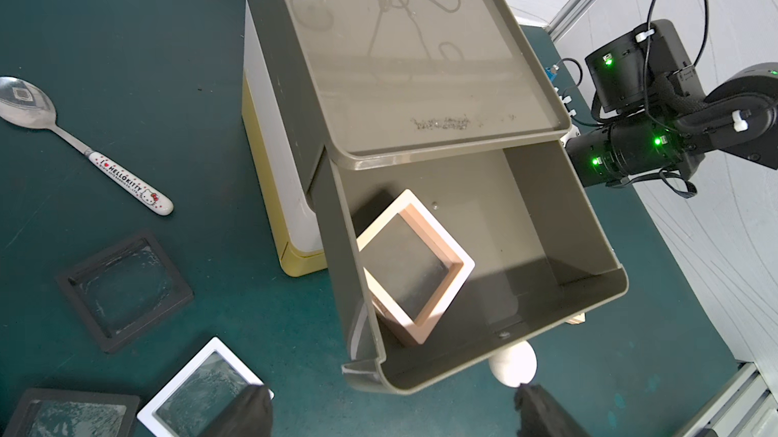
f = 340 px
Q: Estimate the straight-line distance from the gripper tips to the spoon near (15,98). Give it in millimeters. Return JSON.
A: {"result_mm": 408}
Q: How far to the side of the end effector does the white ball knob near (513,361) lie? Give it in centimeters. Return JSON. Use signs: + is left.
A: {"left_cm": -7}
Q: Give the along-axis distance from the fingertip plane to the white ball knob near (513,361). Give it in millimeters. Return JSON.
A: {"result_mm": 81}
